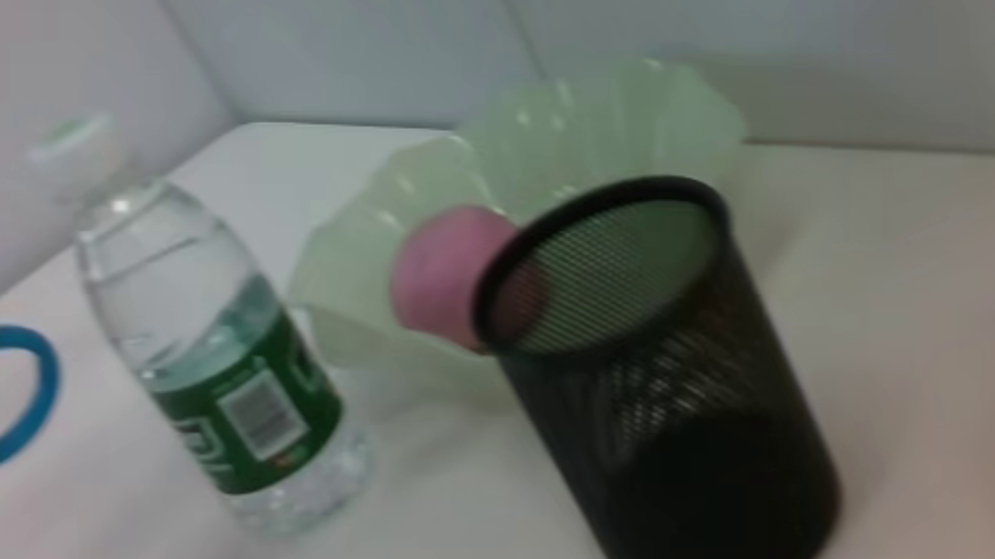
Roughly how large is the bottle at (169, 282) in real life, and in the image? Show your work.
Physical span ≈ 17.8 cm
Edge pixels: (65, 125), (324, 514)
Apparent span = √((324 - 65)² + (514 - 125)²) = 467 px
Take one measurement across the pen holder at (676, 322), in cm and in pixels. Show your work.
Physical span ≈ 7.3 cm
Edge pixels: (547, 448), (781, 350)
Apparent span = √((781 - 547)² + (448 - 350)²) = 254 px
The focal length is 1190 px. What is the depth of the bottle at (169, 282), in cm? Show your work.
Depth = focal length · physical span / apparent span = 1190 · 17.8 / 467 = 45.4 cm
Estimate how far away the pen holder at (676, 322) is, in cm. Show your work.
Depth = focal length · physical span / apparent span = 1190 · 7.3 / 254 = 34.2 cm
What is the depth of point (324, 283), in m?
0.53
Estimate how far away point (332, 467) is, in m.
0.47
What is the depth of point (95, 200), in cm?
42.1
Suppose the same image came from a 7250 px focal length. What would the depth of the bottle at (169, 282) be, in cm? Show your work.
Depth = focal length · physical span / apparent span = 7250 · 17.8 / 467 = 276.3 cm
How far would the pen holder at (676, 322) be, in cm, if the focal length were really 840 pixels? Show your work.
Depth = focal length · physical span / apparent span = 840 · 7.3 / 254 = 24.1 cm
